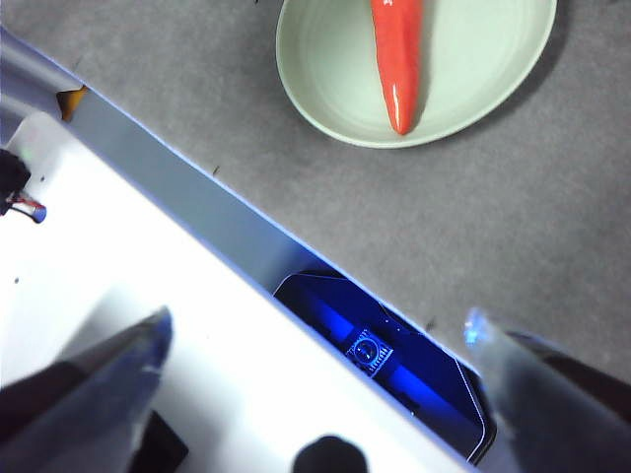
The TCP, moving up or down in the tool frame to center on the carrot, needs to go 7.5cm up.
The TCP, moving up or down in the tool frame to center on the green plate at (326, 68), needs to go 6.8cm up.
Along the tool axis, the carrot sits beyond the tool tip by 21.5cm.
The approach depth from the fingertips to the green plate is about 26.8cm.
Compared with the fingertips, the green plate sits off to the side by 0.4cm right.
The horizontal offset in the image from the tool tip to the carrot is 5.3cm right.
